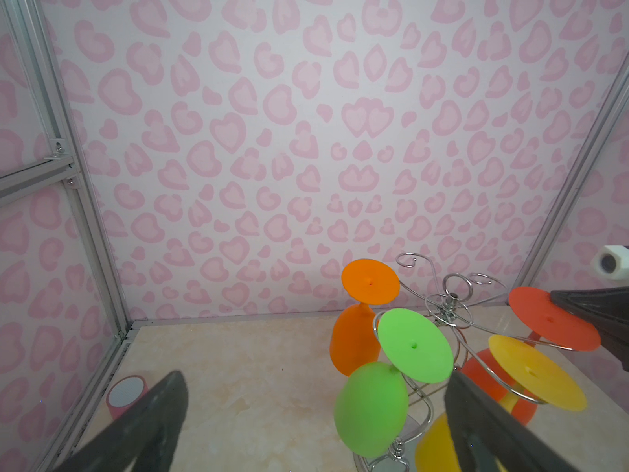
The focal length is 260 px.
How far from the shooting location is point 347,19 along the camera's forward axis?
51.1cm

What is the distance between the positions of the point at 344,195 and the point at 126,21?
51.5cm

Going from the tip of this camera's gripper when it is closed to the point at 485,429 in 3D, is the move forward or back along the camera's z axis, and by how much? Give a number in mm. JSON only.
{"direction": "back", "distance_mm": 22}

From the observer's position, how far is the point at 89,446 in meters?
0.063

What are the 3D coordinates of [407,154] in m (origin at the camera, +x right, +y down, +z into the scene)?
(0.225, -0.184, 0.642)

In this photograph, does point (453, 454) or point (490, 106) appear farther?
point (490, 106)

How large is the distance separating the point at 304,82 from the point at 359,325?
45.6 centimetres

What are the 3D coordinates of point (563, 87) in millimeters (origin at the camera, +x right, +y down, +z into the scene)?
(588, -328, 625)

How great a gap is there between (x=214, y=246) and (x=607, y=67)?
1013 millimetres

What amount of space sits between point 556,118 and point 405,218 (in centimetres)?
42.3

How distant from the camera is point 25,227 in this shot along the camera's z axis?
1.436ft

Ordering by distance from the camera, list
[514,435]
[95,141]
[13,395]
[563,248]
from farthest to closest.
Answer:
[563,248]
[95,141]
[13,395]
[514,435]

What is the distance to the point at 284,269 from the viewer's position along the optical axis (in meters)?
0.717

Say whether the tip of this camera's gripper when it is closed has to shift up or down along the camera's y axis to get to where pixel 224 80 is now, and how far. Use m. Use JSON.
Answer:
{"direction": "up", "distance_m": 0.336}

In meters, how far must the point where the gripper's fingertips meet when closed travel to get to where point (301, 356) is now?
0.587

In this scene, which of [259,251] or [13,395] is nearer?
[13,395]

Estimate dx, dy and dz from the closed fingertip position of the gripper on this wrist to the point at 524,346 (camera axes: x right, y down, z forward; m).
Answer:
(0.213, 0.053, 0.172)

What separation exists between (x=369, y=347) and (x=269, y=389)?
301 millimetres

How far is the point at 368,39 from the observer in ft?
1.742

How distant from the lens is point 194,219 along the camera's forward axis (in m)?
0.620

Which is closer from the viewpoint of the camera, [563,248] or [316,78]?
[316,78]

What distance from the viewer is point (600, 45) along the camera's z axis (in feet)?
1.955

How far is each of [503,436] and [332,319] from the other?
0.703 meters

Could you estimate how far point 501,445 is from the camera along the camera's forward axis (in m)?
0.067

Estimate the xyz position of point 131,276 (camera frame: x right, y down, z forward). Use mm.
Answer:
(-455, 94, 654)

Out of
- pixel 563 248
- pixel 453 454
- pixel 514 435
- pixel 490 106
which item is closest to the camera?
pixel 514 435

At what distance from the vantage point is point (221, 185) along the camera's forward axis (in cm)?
59.8
